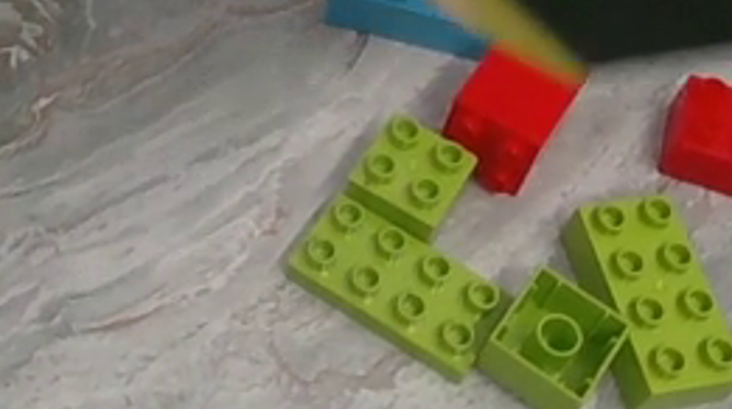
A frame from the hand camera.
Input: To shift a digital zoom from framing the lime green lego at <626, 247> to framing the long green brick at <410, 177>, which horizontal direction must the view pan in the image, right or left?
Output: Left.
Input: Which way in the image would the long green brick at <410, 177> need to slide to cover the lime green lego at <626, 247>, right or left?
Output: Right.
